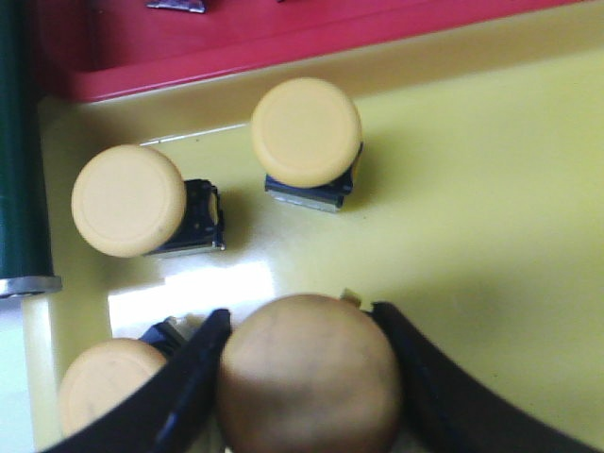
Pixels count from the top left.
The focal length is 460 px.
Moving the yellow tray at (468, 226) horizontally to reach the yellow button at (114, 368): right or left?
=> Left
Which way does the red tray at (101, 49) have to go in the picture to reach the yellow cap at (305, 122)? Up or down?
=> Down
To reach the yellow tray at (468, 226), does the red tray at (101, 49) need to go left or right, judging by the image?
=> Right
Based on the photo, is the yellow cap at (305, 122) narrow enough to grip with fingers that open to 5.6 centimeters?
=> Yes
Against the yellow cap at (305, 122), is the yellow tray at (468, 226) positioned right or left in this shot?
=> Right
